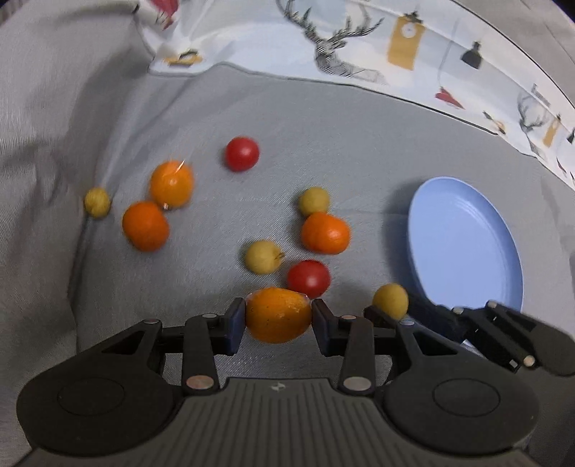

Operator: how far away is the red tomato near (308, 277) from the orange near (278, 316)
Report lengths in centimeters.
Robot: roughly 6.2 cm
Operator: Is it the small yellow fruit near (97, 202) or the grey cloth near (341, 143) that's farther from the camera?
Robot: the grey cloth
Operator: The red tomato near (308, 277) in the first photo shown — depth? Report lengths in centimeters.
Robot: roughly 19.3 cm
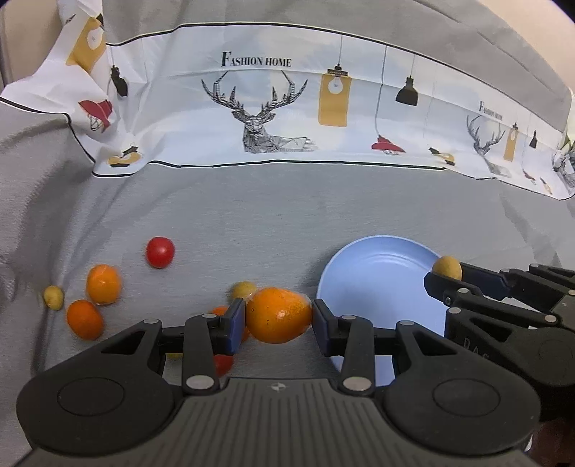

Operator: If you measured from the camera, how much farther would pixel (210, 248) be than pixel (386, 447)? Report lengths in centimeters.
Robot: roughly 25.3 cm
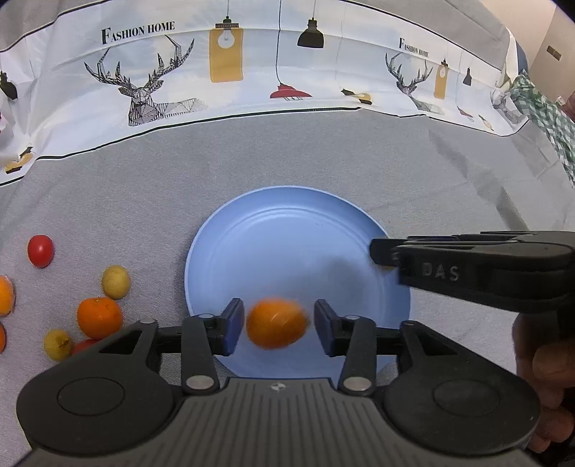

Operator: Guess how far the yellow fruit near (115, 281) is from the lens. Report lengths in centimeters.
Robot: roughly 19.0 cm
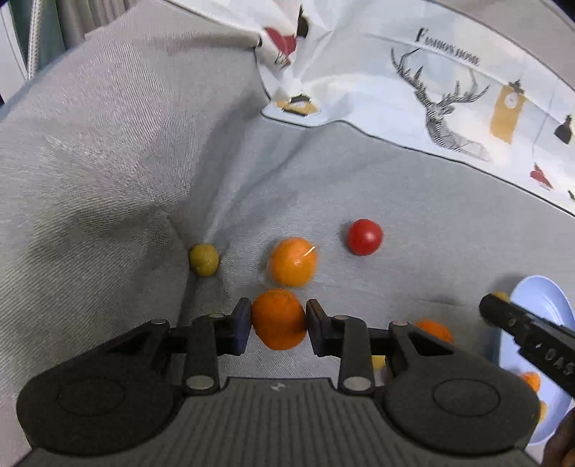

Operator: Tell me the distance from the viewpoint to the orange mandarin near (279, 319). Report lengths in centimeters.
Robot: roughly 13.6 cm
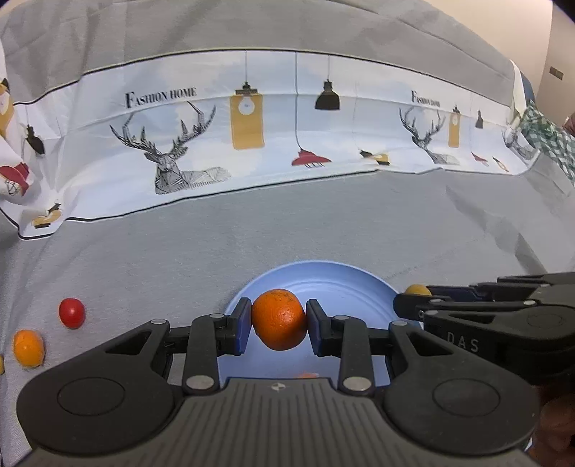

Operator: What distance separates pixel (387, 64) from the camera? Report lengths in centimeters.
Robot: roughly 47.8 cm
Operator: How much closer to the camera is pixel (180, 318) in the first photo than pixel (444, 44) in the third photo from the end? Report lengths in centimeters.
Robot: 31.4 cm
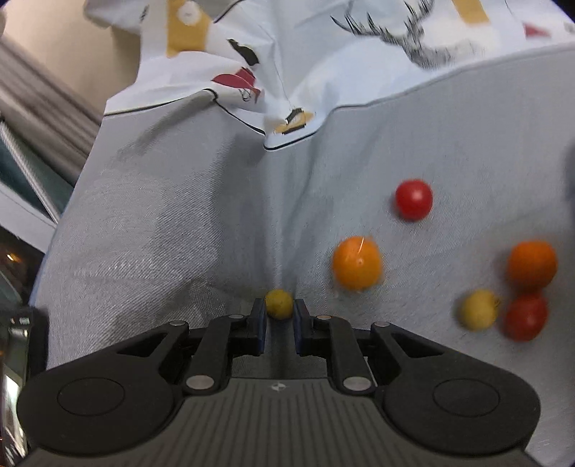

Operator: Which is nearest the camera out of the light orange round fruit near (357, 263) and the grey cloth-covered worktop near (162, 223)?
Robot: the grey cloth-covered worktop
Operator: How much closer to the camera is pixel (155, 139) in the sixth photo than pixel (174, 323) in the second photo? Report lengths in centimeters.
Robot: 4.5 cm
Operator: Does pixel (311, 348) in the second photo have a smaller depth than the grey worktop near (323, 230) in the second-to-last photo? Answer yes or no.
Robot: yes
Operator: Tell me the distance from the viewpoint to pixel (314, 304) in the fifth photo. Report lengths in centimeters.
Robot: roughly 13.7 cm
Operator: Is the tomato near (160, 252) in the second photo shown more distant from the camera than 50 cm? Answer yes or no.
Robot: no
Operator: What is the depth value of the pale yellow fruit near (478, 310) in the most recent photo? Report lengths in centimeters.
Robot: roughly 12.8 cm
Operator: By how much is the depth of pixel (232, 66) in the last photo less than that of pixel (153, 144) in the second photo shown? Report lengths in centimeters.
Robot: 11.2 cm
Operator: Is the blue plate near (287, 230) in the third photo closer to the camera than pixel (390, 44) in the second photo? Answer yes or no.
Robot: yes
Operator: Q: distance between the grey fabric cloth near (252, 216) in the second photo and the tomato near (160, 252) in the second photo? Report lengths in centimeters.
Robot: roughly 12.3 cm
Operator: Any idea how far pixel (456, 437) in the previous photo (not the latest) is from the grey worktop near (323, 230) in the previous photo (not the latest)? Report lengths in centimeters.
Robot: roughly 32.7 cm
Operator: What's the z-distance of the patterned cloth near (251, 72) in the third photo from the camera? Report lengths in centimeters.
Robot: roughly 43.0 cm
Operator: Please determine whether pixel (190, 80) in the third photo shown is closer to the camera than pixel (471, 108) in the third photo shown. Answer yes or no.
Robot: yes
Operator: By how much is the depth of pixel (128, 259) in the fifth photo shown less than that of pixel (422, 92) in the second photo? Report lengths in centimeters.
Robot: 18.1 cm
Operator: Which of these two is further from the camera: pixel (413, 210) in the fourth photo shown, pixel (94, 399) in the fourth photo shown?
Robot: pixel (413, 210) in the fourth photo shown
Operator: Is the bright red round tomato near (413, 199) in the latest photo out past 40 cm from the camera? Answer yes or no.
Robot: no
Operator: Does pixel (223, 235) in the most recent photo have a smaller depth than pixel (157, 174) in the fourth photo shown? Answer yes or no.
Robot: no
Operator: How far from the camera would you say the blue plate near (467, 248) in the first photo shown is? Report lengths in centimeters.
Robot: roughly 26.2 cm
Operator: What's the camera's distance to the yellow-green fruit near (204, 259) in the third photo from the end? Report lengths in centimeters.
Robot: roughly 21.6 cm
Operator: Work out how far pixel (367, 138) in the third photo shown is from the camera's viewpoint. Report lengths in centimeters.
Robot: roughly 39.4 cm
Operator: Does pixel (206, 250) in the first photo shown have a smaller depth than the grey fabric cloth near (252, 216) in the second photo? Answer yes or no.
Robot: yes
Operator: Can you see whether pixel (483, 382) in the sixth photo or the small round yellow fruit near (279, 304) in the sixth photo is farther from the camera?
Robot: the small round yellow fruit near (279, 304) in the sixth photo
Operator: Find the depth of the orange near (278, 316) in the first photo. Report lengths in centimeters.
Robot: roughly 13.6 cm
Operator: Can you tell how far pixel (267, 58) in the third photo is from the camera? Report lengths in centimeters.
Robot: roughly 42.4 cm
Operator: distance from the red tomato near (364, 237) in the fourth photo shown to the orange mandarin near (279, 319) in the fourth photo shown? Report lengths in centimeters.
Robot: roughly 12.1 cm
